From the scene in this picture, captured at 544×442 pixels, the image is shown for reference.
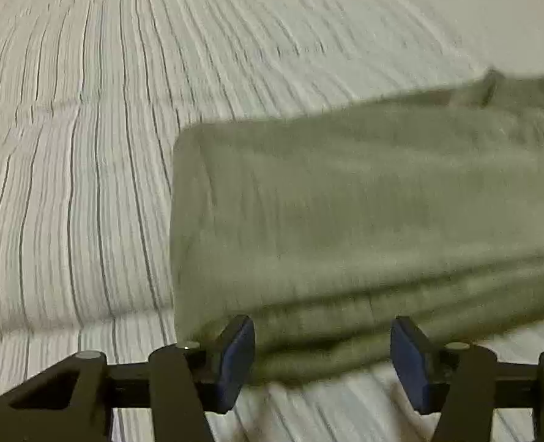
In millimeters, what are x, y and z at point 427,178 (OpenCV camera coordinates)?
(92, -26, 259)

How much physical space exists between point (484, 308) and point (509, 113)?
7.45 inches

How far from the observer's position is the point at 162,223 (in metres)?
0.271

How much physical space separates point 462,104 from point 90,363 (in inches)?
12.68

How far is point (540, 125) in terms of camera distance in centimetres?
30.0

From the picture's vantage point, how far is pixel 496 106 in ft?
1.072

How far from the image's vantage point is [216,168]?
26.6 cm

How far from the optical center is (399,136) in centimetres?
29.2

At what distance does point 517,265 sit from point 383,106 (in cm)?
15.4

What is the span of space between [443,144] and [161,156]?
19.5 cm

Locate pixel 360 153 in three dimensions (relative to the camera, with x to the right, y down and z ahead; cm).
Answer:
(5.4, -4.2, 27.7)

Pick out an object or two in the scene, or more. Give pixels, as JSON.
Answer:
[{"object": "striped bedspread", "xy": [85, 82]}]

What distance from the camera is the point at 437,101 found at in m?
0.329

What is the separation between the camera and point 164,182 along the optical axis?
29.8 cm

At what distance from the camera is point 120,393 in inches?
3.60
